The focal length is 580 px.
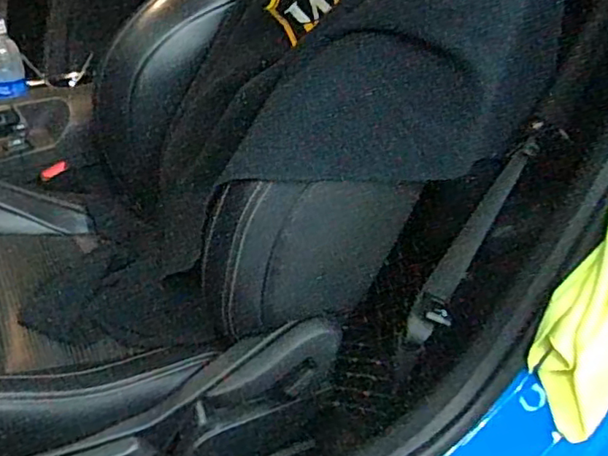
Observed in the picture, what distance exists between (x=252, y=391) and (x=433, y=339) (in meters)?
0.250

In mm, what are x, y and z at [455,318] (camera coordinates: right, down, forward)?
(195, 116, 764)

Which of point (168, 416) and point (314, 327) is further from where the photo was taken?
point (314, 327)

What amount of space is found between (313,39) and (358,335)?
38.6cm

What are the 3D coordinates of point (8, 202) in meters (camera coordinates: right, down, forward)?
(-0.448, -0.039, 0.869)

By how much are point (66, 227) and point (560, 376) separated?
0.718 metres

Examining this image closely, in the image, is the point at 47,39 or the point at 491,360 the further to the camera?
the point at 47,39

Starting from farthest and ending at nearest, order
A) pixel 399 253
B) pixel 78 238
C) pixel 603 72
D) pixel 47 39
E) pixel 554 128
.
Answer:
1. pixel 47 39
2. pixel 78 238
3. pixel 399 253
4. pixel 554 128
5. pixel 603 72

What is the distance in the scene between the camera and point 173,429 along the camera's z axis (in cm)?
66.4

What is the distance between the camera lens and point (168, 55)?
0.860 m

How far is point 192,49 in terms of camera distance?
841 mm

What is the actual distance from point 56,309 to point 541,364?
0.586 m

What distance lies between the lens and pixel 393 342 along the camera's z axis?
0.789m

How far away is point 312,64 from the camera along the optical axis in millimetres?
747

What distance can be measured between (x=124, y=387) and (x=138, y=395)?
0.059ft

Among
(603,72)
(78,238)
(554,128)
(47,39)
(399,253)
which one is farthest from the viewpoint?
(47,39)

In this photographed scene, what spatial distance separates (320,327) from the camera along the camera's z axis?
73.7 centimetres

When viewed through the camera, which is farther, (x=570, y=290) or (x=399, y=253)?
(x=399, y=253)

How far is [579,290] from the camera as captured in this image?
65.6cm

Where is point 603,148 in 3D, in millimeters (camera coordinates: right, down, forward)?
(325, -87, 634)

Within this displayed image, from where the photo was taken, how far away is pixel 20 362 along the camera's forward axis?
654mm

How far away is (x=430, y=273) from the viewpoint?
0.759m

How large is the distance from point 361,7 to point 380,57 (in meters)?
0.062
